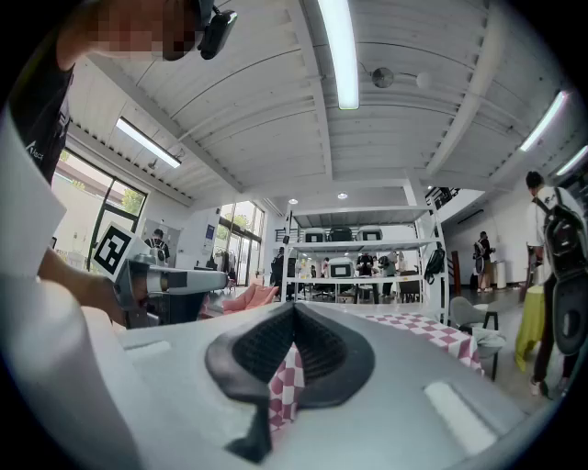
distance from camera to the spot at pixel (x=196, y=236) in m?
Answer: around 3.78 m
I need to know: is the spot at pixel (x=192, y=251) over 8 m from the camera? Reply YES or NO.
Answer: NO
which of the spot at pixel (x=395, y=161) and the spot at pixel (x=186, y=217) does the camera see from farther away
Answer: the spot at pixel (x=186, y=217)
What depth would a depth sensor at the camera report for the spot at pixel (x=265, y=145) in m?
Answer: around 1.97 m
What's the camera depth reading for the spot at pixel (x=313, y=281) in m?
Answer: around 1.54 m
